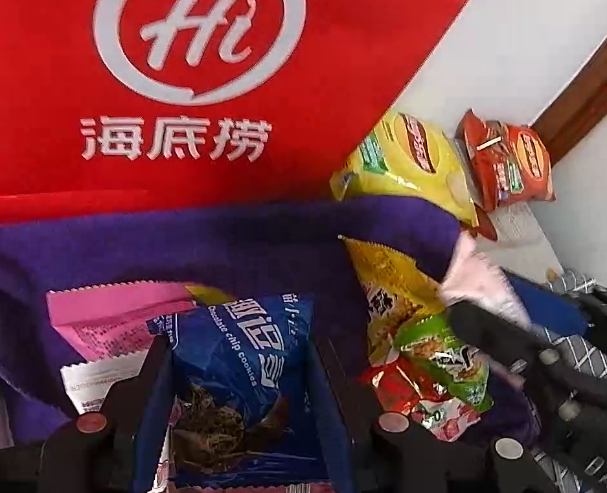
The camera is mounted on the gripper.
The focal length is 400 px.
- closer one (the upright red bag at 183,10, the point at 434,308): the upright red bag at 183,10
